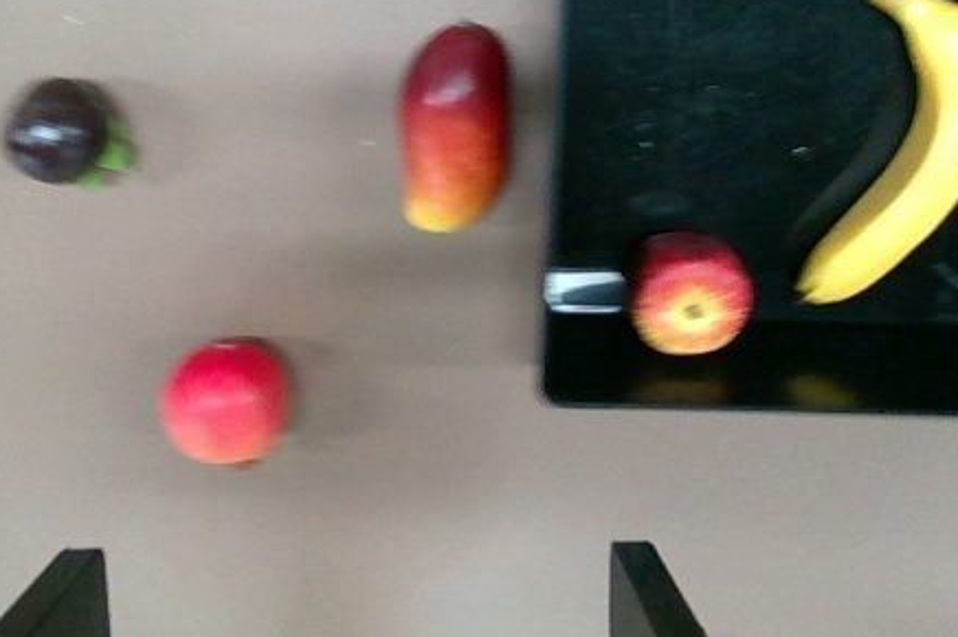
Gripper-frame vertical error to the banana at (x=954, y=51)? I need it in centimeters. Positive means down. -13.9
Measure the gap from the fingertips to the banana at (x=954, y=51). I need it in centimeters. 45.0
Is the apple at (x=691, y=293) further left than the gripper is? no
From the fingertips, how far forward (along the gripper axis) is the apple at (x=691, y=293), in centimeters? 31.8
